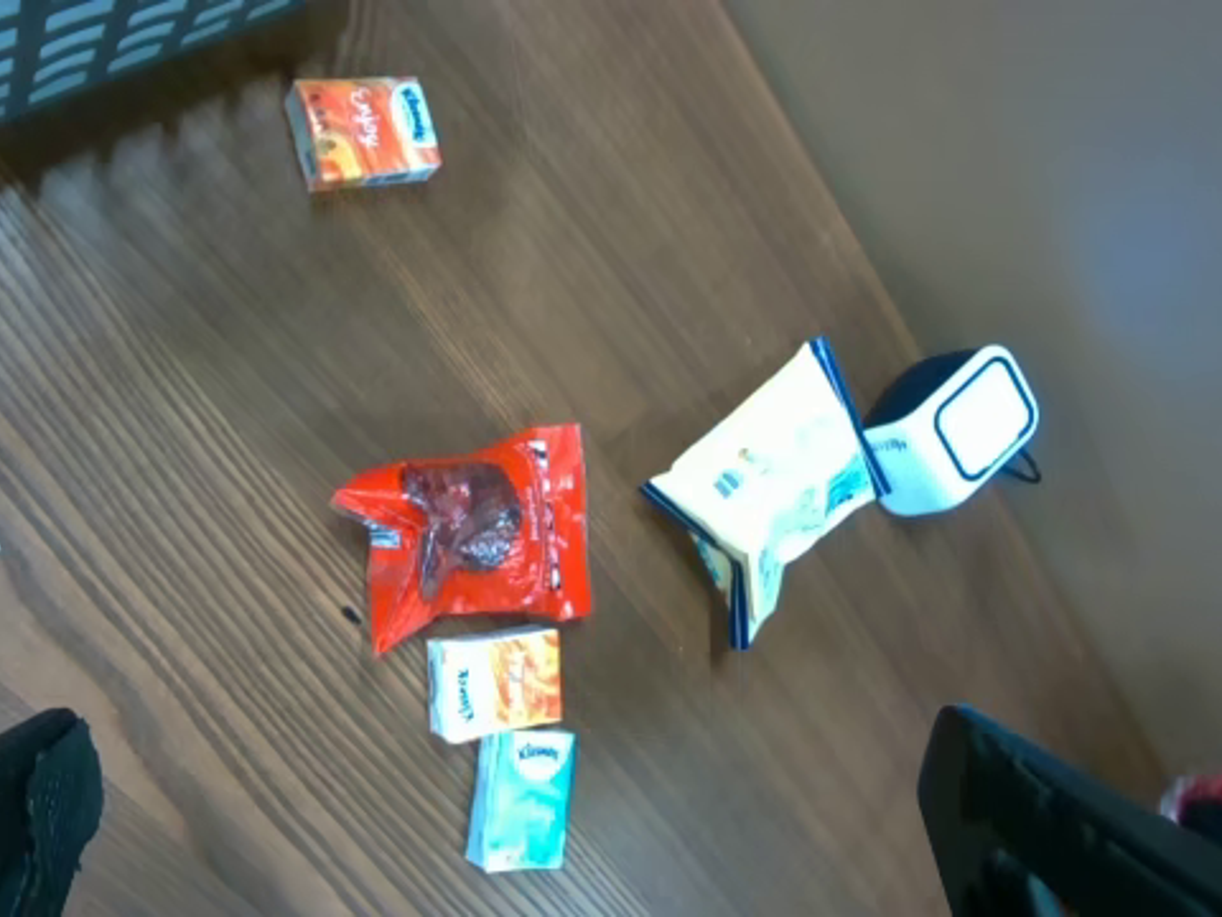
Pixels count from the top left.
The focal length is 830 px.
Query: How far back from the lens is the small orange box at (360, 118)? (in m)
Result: 0.436 meters from the camera.
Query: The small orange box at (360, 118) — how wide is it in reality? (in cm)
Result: I'd estimate 7.5 centimeters.
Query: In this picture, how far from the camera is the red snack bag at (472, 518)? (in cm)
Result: Roughly 42.5 centimeters.
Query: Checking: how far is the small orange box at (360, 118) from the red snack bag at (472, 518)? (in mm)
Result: Roughly 219 millimeters.
